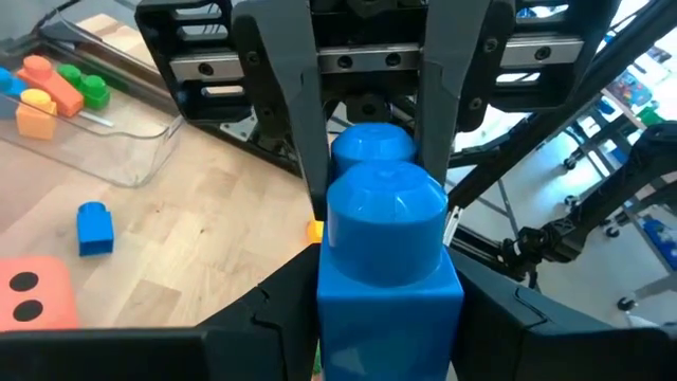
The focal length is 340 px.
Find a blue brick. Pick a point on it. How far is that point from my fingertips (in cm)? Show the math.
Where the fingertips would meet: pixel (373, 253), depth: about 11.0 cm
Blue brick: pixel (95, 218), depth: about 37.9 cm
Ahead = object depth - fingertip depth = 37.9 - 11.0 = 26.9 cm
Right of the fingertips: about -28.5 cm
Down from the fingertips: about 0.8 cm
Total distance = sqrt(ahead^2 + right^2 + down^2) = sqrt(26.9^2 + (-28.5)^2 + 0.8^2) = 39.2 cm
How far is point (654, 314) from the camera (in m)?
2.692
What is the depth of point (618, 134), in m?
3.666
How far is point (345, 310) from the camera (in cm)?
7.4
